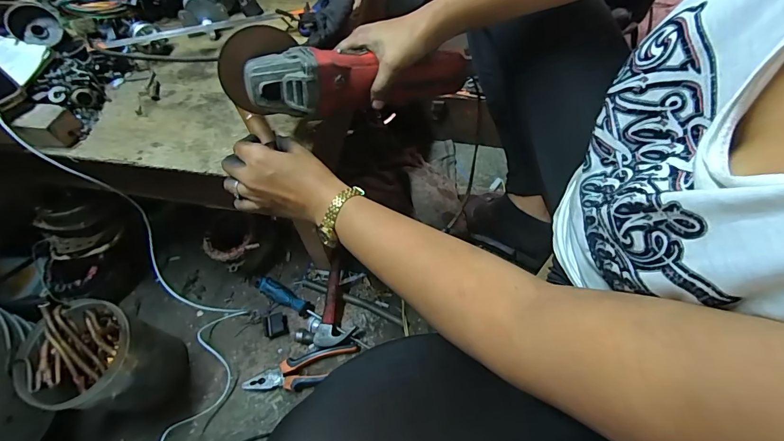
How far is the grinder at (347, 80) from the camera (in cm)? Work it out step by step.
Opposite edges: (218, 56), (458, 90)
True size across the view ≈ 28.1 cm
Size in the image = sqrt((458 - 218)^2 + (90 - 56)^2) = 242 px
Focal length ≈ 380 px
Distance = focal length * true size / size in the image = 380 * 28.1 / 242 = 44.1 cm
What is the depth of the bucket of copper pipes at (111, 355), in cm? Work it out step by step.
Opposite edges: (12, 362), (189, 364)
True size across the view ≈ 26.1 cm
Size in the image = sqrt((189 - 12)^2 + (364 - 362)^2) = 177 px
Distance = focal length * true size / size in the image = 380 * 26.1 / 177 = 56.0 cm
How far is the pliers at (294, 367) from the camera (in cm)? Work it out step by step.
Opposite edges: (242, 387), (360, 349)
True size across the view ≈ 20.5 cm
Size in the image = sqrt((360 - 242)^2 + (387 - 349)^2) = 124 px
Distance = focal length * true size / size in the image = 380 * 20.5 / 124 = 62.8 cm
